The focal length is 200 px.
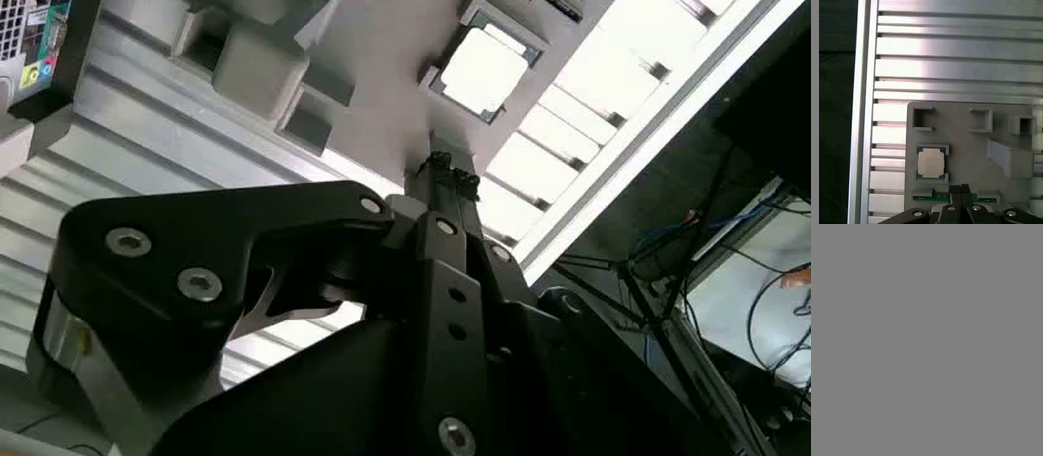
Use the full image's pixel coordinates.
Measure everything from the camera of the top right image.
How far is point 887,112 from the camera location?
363 mm

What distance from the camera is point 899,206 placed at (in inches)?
13.89

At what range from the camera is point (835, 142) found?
1.237 meters

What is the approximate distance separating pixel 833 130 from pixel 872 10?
1.033 metres

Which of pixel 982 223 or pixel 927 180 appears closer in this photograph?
pixel 982 223

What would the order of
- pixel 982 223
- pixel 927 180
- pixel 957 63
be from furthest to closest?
pixel 957 63 > pixel 927 180 > pixel 982 223

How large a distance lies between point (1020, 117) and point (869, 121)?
0.254 m

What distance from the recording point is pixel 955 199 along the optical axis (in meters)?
0.129

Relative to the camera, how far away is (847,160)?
1223 mm

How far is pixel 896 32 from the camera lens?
0.369 meters

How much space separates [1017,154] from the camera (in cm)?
20.0

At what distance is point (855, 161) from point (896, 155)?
2.83 inches

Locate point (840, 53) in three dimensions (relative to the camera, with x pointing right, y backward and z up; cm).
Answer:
(-50.2, -116.0, 32.4)

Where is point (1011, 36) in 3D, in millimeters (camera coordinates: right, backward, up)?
(144, -350, 134)

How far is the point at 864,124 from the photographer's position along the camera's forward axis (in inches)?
14.49

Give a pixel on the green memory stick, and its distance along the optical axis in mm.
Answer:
(939, 196), 328 mm

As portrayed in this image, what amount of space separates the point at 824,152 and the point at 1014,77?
122.3 cm

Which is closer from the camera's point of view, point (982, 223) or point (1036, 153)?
point (982, 223)
